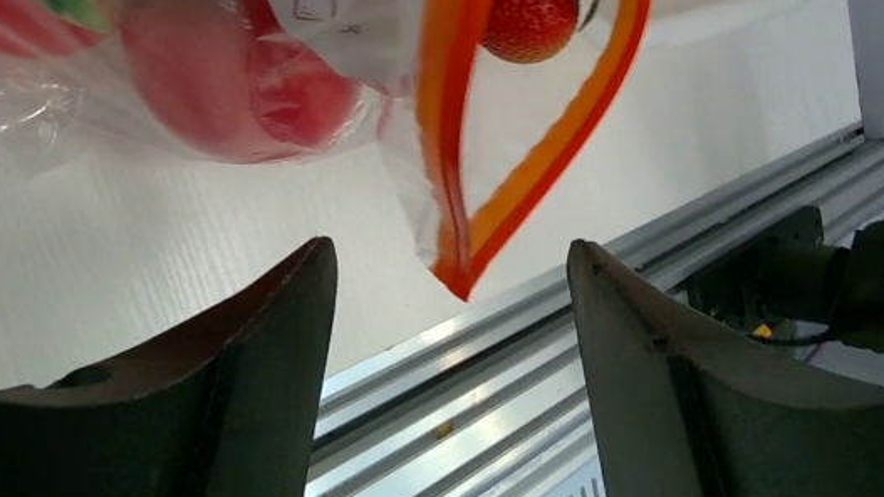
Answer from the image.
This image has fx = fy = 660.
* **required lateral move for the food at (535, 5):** Right
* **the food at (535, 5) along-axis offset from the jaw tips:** 8.8cm
